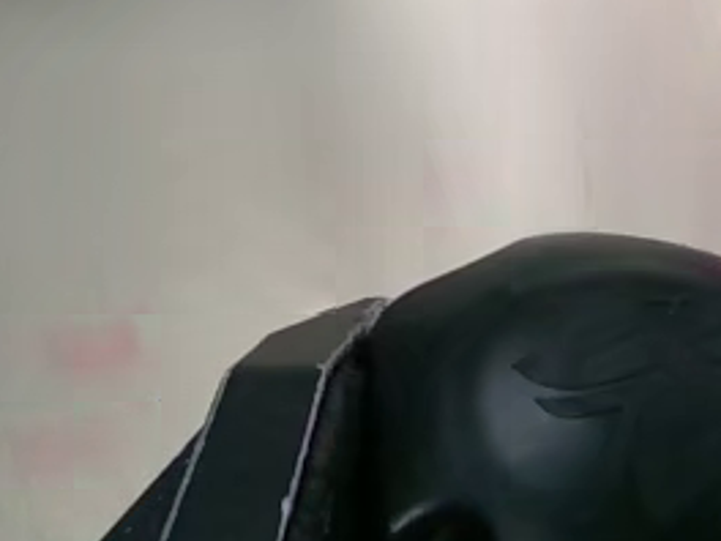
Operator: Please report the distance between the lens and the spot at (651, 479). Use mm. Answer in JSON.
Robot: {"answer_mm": 69}
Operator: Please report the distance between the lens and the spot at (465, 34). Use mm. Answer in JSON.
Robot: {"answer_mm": 279}
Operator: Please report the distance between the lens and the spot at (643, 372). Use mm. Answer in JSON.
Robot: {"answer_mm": 73}
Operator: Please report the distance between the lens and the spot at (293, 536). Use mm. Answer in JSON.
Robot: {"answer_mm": 65}
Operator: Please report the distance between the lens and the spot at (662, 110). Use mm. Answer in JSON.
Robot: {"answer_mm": 283}
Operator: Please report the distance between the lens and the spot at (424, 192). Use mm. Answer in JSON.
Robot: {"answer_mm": 265}
